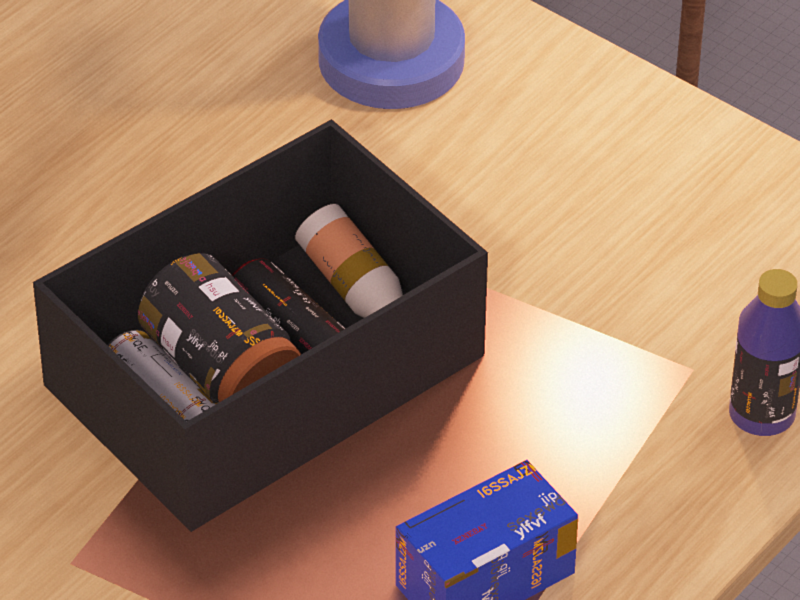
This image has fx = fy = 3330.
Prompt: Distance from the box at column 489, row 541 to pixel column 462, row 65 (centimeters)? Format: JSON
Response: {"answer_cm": 60}

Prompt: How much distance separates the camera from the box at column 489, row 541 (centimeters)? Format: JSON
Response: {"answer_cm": 250}

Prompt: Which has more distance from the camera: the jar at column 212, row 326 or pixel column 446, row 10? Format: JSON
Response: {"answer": "pixel column 446, row 10"}

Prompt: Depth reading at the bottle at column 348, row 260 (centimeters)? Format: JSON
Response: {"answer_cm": 272}

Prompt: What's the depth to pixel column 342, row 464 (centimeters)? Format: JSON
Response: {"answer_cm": 264}

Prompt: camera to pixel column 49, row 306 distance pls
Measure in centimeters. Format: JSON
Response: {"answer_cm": 261}

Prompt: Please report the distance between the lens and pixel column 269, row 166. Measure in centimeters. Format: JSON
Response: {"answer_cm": 272}

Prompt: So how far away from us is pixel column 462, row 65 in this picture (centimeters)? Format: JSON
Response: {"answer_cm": 296}

